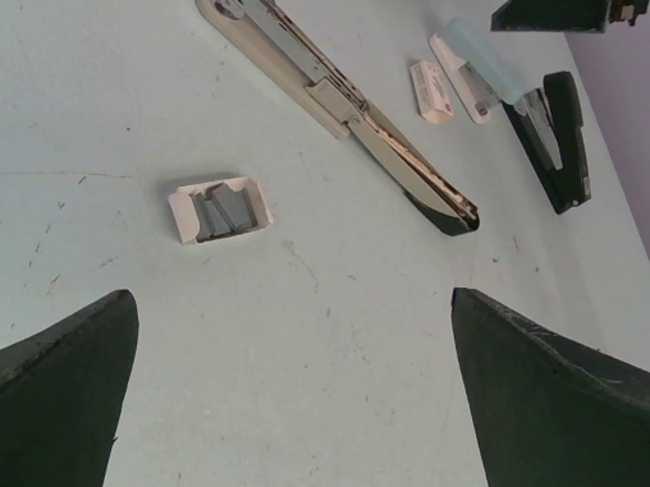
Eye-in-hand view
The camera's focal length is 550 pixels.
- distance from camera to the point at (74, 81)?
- 12.1 in
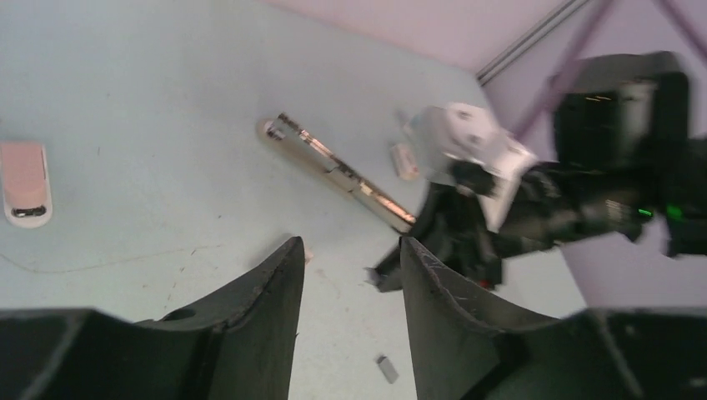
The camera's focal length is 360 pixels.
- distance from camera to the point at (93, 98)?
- 13.7 in
